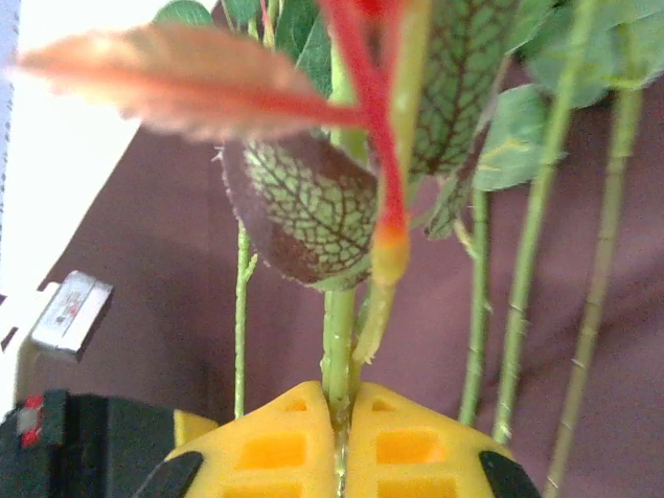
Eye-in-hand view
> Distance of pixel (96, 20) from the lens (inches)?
Seen from the camera, pixel (96, 20) lies at a depth of 12.8 in.
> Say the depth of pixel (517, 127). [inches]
Pixel (517, 127) lies at roughly 6.0 in from the camera.
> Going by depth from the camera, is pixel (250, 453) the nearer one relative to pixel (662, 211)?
yes
